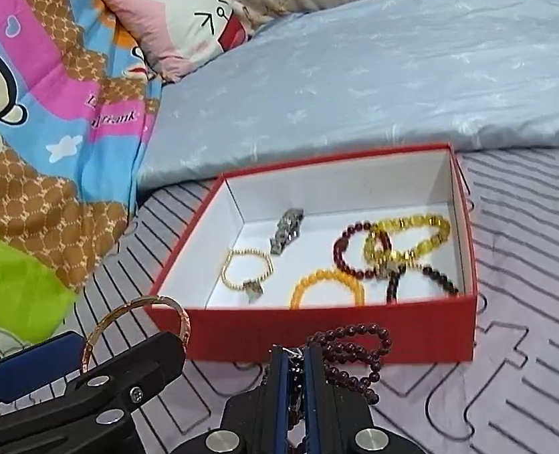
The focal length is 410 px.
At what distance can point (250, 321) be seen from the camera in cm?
26.0

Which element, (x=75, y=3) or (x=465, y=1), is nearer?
(x=75, y=3)

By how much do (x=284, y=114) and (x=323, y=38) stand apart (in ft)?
1.400

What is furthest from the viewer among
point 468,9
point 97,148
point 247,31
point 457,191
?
point 247,31

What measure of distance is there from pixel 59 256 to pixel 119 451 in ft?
1.649

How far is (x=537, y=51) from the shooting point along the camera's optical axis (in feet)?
1.808

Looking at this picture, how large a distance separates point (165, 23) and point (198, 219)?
763mm

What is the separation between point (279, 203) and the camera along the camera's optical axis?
424 millimetres

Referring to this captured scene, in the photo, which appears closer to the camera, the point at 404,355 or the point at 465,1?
the point at 404,355

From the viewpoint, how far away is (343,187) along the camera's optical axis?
39.3 centimetres

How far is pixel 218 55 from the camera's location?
3.377 feet

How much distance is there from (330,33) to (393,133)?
1.906 ft

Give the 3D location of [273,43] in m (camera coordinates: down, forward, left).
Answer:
(-0.455, 0.960, 0.017)

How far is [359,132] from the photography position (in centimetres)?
46.5

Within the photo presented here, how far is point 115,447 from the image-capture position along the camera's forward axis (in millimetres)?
80

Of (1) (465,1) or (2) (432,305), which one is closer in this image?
(2) (432,305)

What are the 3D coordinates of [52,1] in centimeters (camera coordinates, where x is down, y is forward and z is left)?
(-46.2, 65.5, 45.9)

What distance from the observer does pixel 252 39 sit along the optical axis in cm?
104.8

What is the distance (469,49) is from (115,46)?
76.9cm

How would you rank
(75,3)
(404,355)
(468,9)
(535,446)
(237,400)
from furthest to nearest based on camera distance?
1. (468,9)
2. (75,3)
3. (404,355)
4. (535,446)
5. (237,400)

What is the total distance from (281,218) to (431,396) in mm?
224

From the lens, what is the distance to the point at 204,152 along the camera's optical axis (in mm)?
546

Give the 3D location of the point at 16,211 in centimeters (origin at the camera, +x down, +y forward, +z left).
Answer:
(-2.7, 47.1, 35.0)
